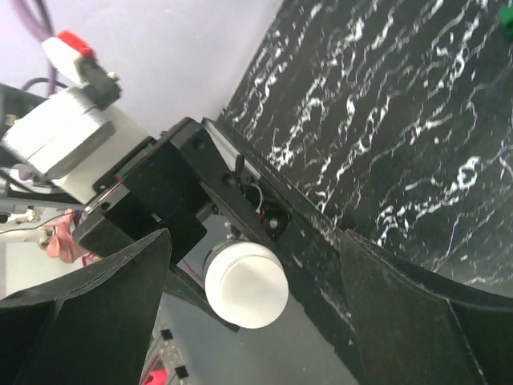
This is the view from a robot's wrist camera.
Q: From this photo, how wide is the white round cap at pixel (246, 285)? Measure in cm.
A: Around 4.5cm
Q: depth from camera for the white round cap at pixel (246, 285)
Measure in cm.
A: Around 17.2cm
